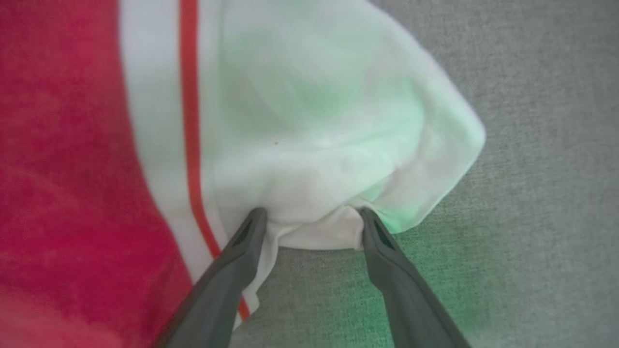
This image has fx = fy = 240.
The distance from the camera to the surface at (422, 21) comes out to 10.6 cm.
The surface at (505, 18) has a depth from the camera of 10.4 cm.
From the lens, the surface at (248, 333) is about 9.8 cm away.
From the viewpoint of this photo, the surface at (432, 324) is 5.9 cm away.
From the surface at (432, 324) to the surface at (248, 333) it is 7.4 cm.
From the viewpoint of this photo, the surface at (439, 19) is 10.6 cm away.
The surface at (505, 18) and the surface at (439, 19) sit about 3.0 cm from each other.
